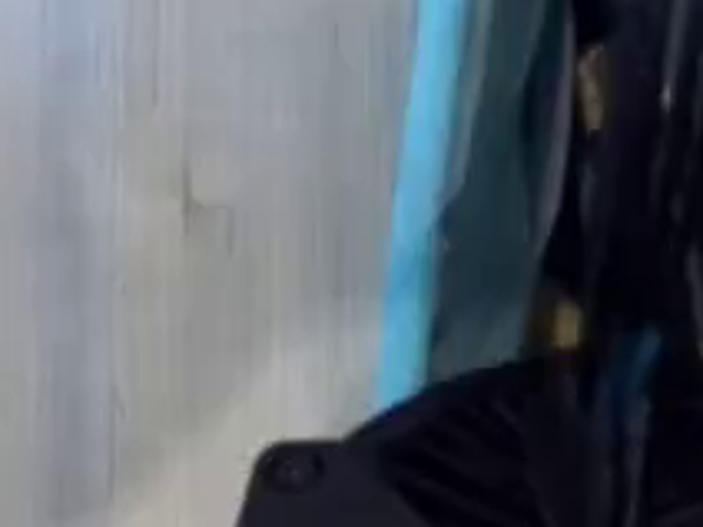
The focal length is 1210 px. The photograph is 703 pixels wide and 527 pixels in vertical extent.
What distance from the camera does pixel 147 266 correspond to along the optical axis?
1.030ft

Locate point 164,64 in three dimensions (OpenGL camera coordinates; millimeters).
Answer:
(-43, 48, -307)

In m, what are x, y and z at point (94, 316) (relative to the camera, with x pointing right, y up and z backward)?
(-0.062, -0.013, -0.321)

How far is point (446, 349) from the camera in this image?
20.2cm

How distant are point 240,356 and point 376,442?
5.59 inches

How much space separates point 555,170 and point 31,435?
0.567 feet

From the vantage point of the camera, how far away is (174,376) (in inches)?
12.40

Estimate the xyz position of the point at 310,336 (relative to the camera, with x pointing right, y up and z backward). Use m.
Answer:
(-0.009, -0.018, -0.301)

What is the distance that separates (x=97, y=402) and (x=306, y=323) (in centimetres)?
6.0

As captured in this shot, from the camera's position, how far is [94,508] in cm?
32.7

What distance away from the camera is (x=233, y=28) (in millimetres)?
299

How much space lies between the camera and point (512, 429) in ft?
0.546

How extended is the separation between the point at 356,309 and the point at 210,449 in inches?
2.10

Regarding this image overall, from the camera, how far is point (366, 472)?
16.5cm

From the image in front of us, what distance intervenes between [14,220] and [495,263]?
0.159 meters

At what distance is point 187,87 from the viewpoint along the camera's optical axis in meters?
0.305

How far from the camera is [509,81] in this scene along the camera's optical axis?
8.20 inches
